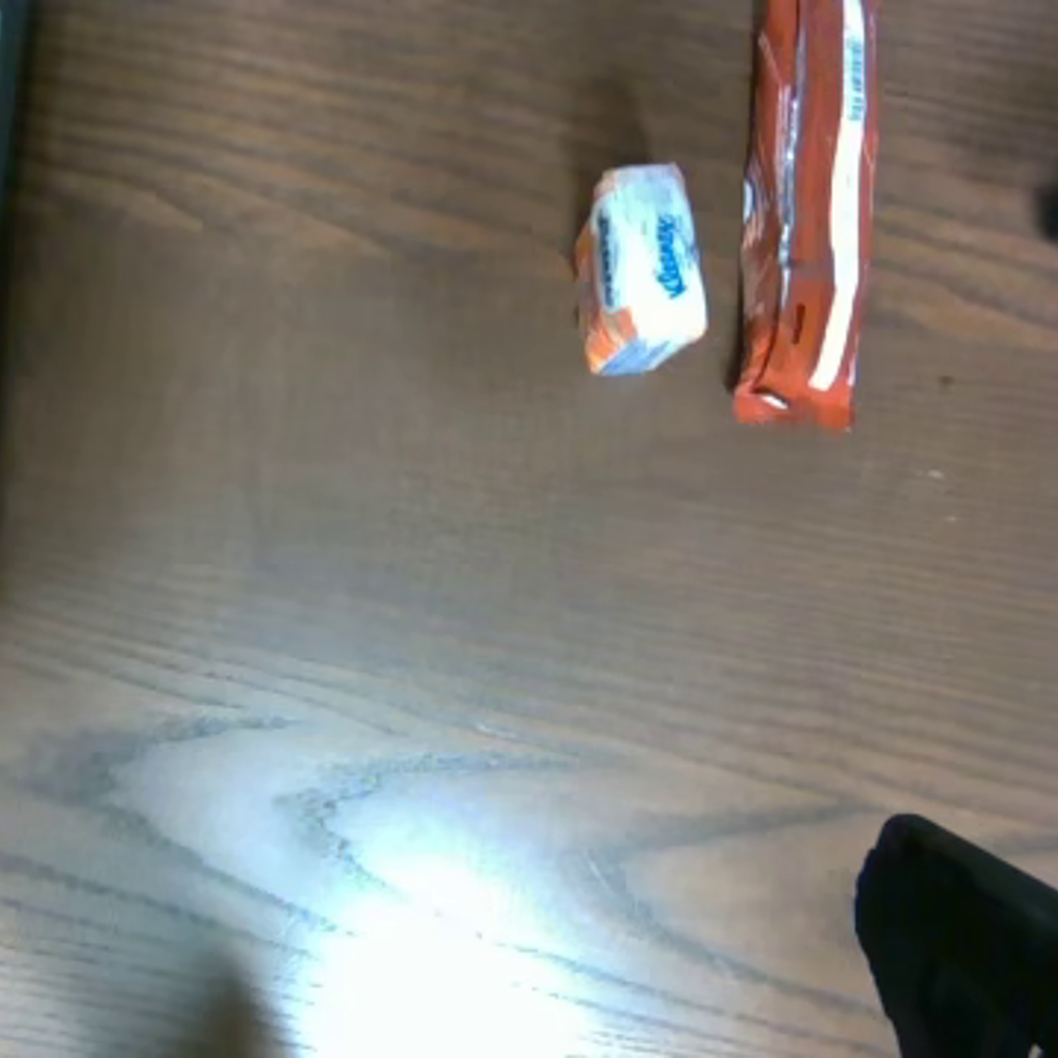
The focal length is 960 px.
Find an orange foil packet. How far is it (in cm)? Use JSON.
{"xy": [818, 116], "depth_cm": 34.1}
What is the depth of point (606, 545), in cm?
36.4
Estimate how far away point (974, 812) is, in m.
0.356
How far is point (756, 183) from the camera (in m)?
0.363
